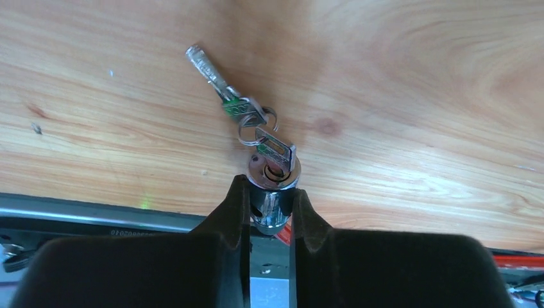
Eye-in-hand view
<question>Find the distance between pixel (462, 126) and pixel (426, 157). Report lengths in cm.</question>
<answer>Around 3 cm, point to point.</answer>
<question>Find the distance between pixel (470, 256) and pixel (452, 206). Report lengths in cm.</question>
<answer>Around 20 cm, point to point.</answer>
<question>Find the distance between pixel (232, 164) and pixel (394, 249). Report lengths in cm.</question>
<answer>Around 13 cm, point to point.</answer>
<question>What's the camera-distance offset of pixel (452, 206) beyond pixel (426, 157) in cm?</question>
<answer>by 5 cm</answer>
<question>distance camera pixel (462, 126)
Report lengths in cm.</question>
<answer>It's 14 cm away.</answer>
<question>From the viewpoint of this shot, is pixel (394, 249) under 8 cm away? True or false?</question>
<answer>true</answer>
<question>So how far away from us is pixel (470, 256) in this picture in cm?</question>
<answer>It's about 3 cm away.</answer>
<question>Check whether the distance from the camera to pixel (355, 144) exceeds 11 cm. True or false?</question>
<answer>true</answer>
